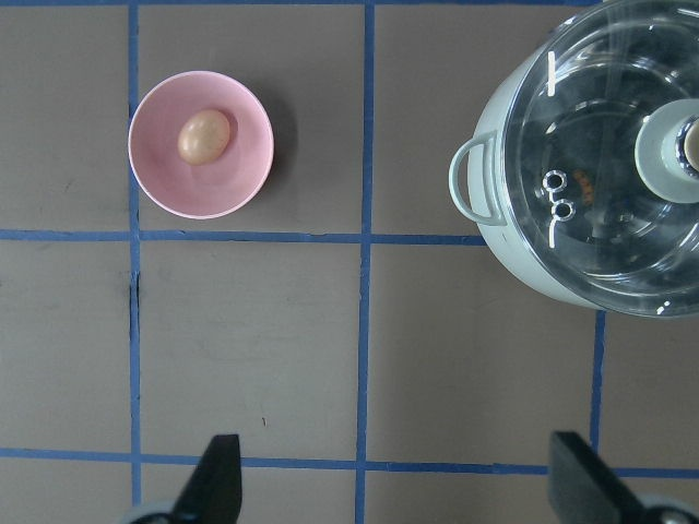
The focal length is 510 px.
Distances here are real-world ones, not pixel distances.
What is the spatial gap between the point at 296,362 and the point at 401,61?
1.060ft

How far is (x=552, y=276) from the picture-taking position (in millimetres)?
339

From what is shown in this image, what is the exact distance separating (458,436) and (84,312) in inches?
16.12

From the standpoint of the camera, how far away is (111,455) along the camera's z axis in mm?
536

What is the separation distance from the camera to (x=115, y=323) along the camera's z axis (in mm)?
527

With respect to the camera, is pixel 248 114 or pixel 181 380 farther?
pixel 181 380

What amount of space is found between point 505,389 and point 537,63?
32.2 centimetres

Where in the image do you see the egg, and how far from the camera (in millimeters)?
(204, 135), 495 millimeters

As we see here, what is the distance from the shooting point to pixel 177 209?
466 mm

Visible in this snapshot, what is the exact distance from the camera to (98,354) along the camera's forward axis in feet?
1.738

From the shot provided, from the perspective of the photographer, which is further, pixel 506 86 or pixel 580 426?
pixel 580 426

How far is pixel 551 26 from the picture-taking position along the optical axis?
0.496 m

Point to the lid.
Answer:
[612,164]

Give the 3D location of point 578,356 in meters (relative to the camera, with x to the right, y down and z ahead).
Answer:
(0.227, 0.097, 0.513)

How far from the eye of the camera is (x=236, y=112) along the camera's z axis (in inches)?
19.36

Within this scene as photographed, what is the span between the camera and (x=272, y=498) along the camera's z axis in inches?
20.94

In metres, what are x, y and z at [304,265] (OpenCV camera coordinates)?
(-0.051, 0.005, 0.518)

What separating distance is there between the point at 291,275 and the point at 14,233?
0.293 meters

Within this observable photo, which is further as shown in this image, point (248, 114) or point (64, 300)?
point (64, 300)
